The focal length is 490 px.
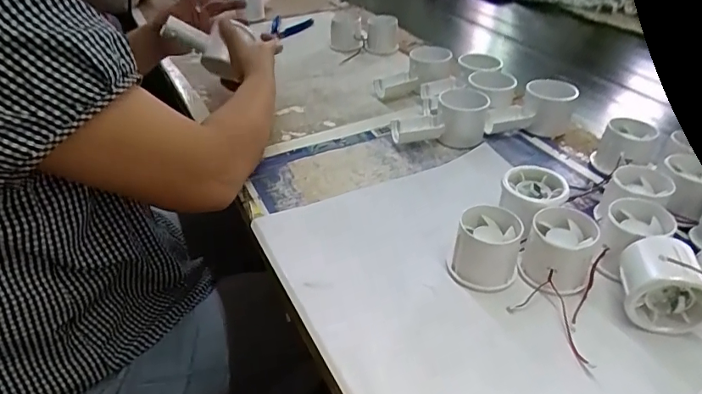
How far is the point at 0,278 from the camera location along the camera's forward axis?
419 millimetres

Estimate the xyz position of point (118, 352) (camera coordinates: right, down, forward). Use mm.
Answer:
(-252, 168, 527)

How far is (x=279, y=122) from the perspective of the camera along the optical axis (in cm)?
65.8

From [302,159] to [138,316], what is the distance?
256 mm

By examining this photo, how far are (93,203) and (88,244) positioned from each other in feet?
0.14

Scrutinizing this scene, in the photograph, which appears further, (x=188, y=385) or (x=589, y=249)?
(x=188, y=385)

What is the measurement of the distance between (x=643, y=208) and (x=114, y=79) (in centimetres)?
44.6

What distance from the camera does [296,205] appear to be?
1.649ft

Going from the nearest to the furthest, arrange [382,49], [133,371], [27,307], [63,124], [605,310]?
[63,124]
[605,310]
[27,307]
[133,371]
[382,49]

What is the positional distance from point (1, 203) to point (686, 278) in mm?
526

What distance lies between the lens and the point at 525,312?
391 millimetres

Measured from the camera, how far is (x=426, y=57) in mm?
683

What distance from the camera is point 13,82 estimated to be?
33.9 cm

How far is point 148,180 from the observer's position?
1.399 feet

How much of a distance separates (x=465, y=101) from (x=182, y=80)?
0.41 meters

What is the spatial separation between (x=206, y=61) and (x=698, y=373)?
2.003 ft

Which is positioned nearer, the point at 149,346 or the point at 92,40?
the point at 92,40

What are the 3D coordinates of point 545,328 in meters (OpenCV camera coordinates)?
(0.148, 0.100, 0.378)

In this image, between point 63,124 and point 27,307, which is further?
point 27,307

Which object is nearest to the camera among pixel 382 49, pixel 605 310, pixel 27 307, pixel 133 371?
pixel 605 310

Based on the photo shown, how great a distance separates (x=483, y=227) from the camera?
414 mm

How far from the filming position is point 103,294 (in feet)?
1.67

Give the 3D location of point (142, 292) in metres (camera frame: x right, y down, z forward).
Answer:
(-0.238, 0.109, 0.554)
